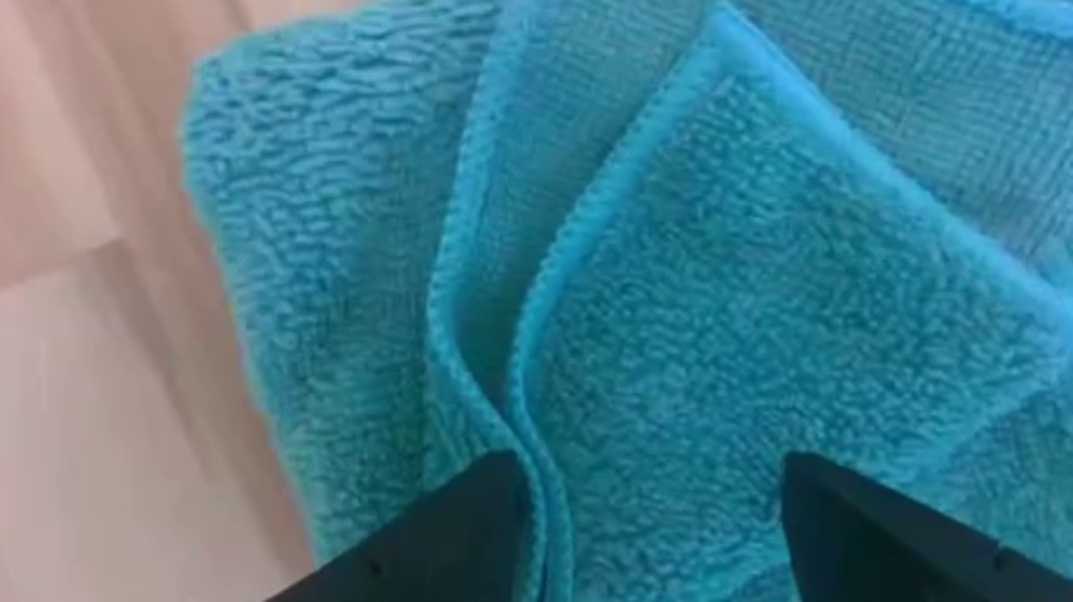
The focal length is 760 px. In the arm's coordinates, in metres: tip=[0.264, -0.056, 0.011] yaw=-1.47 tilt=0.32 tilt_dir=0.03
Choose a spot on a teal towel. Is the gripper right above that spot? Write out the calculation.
Teal towel: at (767, 324)
Spot straight below the gripper: (645, 466)
Offset right in the picture: about 0.018 m
Offset up in the picture: about 0.021 m
Picture right, in the arm's axes = (cos(yaw), sin(yaw)) = (cos(-1.47), sin(-1.47)) = (0.101, -0.995)
Picture up, in the arm's axes = (-sin(yaw), cos(yaw)) = (0.995, 0.101)
Move = offset right * picture right + offset up * picture up = 0.018 * (0.101, -0.995) + 0.021 * (0.995, 0.101) = (0.023, -0.016) m
Goal = tip + move = (0.264, -0.056) + (0.023, -0.016) = (0.287, -0.072) m
Length of the move = sqrt(0.023^2 + (-0.016)^2) = 0.028 m
Lined up (within 0.02 m)? 0.028 >= 0.02, so no
